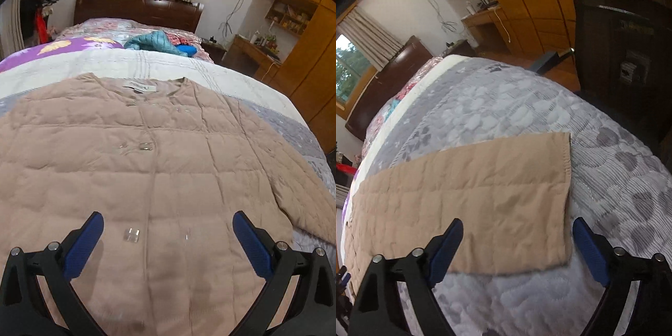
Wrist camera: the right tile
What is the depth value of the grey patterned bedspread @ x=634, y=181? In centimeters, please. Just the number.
9.2
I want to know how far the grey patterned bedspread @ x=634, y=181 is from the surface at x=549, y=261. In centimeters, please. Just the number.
8.9
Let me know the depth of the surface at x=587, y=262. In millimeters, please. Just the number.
73
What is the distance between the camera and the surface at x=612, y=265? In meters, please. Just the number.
0.053
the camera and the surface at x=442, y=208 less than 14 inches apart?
yes
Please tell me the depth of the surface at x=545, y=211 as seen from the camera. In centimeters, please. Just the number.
10.9
